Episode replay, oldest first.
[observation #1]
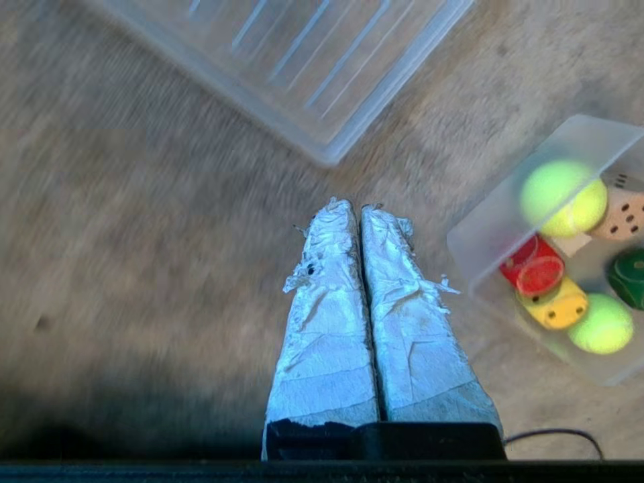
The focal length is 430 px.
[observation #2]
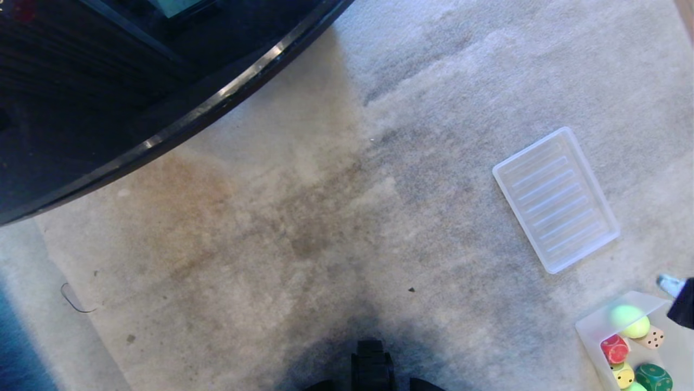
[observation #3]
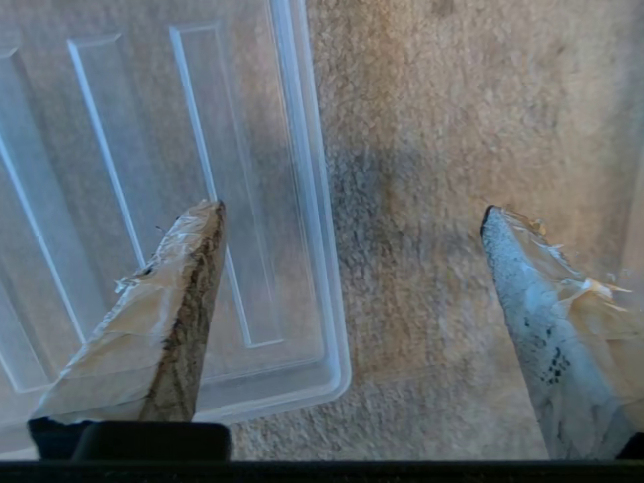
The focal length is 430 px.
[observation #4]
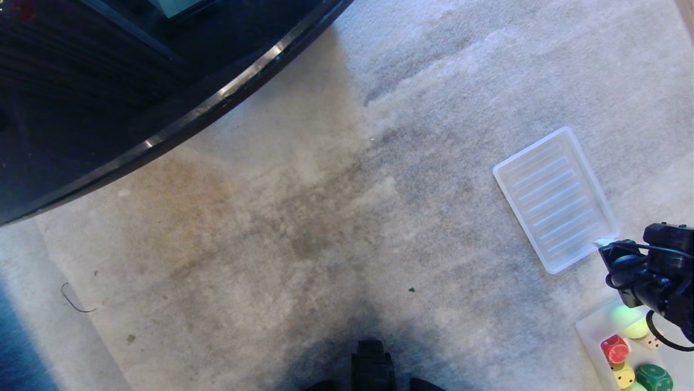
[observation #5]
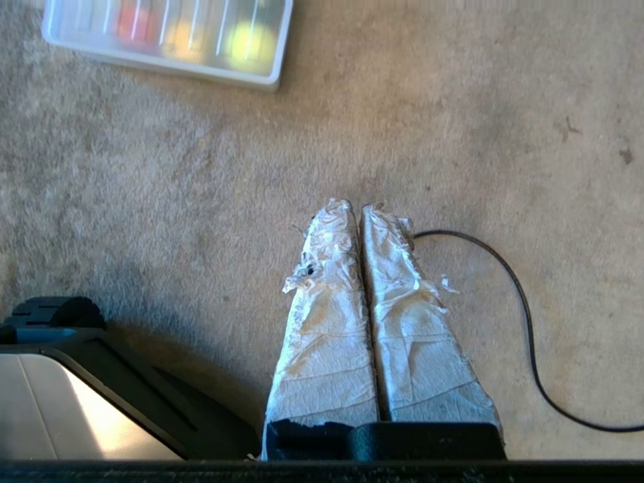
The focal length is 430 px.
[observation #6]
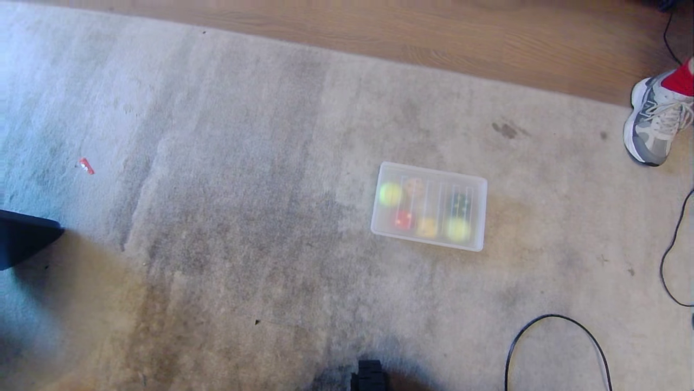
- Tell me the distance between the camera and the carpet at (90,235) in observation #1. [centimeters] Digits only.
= 36
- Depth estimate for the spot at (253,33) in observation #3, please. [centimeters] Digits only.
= 15
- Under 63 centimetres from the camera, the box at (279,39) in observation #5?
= Yes.
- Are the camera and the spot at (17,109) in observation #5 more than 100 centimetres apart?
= No.
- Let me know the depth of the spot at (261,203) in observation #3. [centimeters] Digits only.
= 18
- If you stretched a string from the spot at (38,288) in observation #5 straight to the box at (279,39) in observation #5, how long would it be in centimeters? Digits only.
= 45
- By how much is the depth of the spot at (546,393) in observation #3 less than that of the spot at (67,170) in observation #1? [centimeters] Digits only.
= 24
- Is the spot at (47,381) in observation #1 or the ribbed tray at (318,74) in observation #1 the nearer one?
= ribbed tray at (318,74) in observation #1
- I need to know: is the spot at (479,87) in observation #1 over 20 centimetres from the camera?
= Yes.
